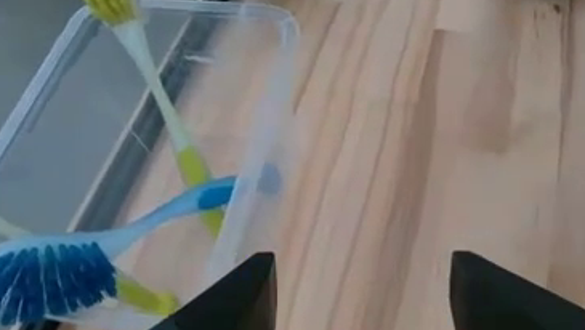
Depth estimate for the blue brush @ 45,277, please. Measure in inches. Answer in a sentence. Along the camera's viewing axis, the blue brush @ 45,277 is 10.9 in out.
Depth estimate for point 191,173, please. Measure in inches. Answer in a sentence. Along the camera's viewing axis, point 191,173 is 17.1 in out.
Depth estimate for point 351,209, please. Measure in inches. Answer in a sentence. Along the camera's viewing axis, point 351,209 is 18.3 in out.
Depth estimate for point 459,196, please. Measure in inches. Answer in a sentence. Along the camera's viewing axis, point 459,196 is 18.0 in out.
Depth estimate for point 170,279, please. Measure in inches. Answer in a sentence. Along the camera's viewing axis, point 170,279 is 17.7 in out.
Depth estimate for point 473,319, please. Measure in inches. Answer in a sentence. Along the camera's viewing axis, point 473,319 is 3.5 in out.
